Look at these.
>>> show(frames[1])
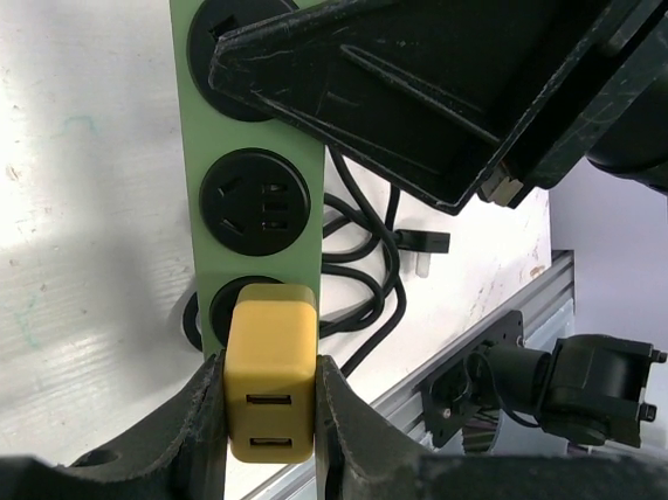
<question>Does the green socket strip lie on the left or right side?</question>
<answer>left</answer>
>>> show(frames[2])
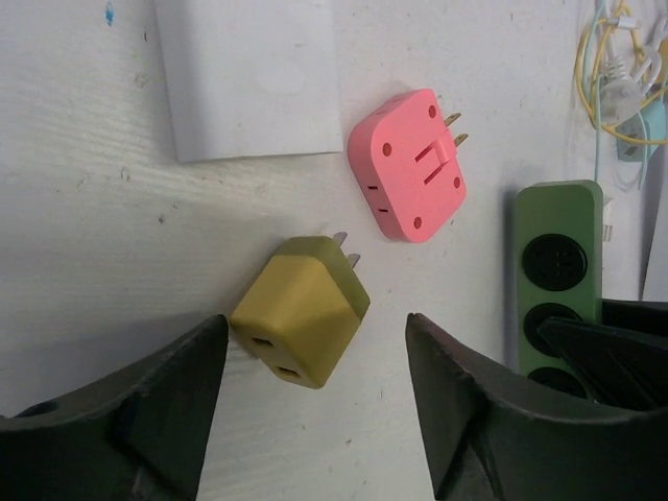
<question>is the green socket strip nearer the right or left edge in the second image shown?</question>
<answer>right</answer>
